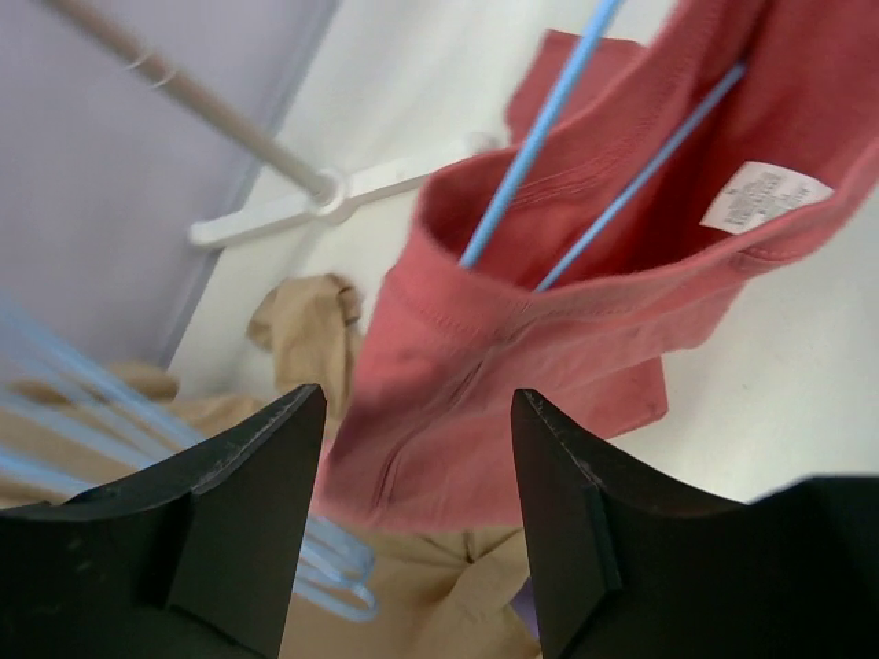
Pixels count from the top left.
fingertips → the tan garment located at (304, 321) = 41.6 centimeters
